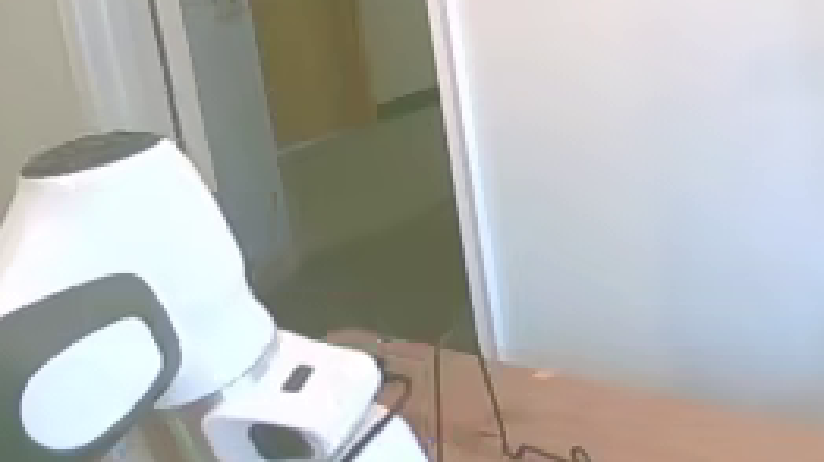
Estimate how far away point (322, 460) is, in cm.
62.5
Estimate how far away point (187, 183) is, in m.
0.602
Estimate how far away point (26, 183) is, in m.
0.576
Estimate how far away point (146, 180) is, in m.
0.582
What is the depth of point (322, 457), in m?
0.616
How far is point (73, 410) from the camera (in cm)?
54.4
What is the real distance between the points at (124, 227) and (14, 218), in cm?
4.9
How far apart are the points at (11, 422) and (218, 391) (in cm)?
11.4
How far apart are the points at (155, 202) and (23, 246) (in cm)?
6.1
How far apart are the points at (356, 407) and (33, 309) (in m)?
0.167
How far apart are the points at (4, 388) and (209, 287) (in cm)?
11.2
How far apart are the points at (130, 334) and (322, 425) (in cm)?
10.6
